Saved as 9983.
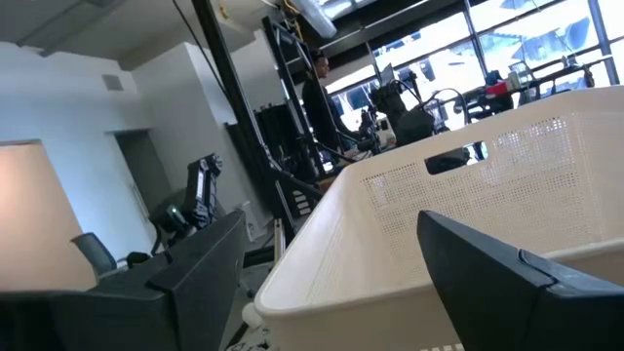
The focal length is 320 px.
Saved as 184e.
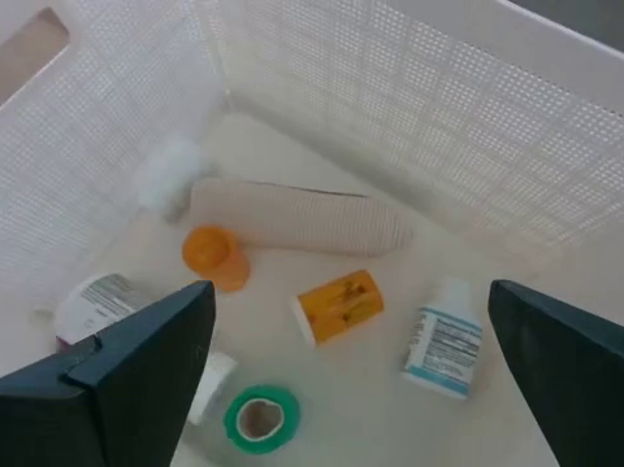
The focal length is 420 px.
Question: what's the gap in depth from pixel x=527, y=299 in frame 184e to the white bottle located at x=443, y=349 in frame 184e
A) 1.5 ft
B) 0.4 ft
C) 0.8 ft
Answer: C

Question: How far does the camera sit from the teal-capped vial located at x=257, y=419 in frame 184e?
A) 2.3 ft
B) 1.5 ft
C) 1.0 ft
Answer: C

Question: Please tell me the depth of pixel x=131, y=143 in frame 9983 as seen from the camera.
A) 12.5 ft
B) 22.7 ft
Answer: A

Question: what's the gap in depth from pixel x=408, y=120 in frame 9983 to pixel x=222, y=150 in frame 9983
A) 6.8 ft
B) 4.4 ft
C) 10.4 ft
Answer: C

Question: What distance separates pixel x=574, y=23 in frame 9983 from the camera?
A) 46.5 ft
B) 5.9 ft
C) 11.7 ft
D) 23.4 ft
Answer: C

